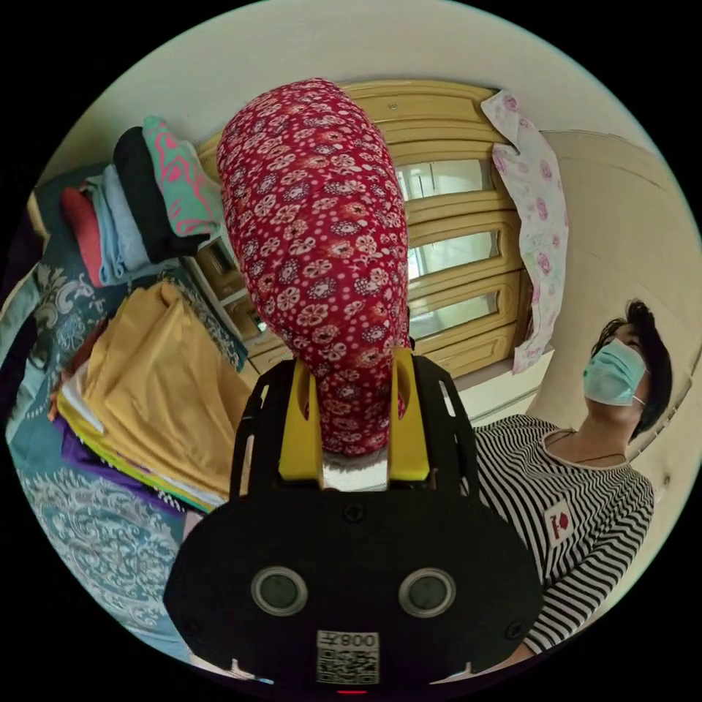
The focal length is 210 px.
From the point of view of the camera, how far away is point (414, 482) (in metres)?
0.062

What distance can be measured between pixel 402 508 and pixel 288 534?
3.2 centimetres

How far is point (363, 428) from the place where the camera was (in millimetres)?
110

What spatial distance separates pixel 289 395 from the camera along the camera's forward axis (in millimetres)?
89

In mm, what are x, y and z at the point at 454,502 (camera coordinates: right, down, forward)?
(30, 42, 47)

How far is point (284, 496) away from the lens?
0.050 meters

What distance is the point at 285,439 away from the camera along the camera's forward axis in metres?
0.072

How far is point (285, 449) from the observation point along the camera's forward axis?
0.069 m

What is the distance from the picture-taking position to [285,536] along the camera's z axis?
0.040m

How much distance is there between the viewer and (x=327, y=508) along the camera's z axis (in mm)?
48

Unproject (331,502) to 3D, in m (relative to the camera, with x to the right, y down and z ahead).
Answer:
(-0.006, 0.041, 0.049)

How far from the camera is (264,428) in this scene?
0.247ft

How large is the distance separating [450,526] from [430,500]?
10 millimetres

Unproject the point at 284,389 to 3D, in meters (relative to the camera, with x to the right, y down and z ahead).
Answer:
(-0.033, 0.015, 0.092)

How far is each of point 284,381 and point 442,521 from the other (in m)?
0.085
